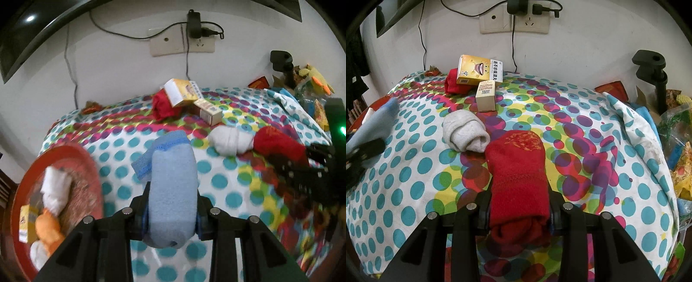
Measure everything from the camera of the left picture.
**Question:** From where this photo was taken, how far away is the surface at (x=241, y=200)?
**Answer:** 14.9 cm

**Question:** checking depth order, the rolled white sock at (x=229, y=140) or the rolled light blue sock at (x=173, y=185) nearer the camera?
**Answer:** The rolled light blue sock

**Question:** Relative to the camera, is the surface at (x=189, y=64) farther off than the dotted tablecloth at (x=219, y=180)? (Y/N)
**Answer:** Y

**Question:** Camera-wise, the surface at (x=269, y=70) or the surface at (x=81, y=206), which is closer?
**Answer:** The surface at (x=81, y=206)

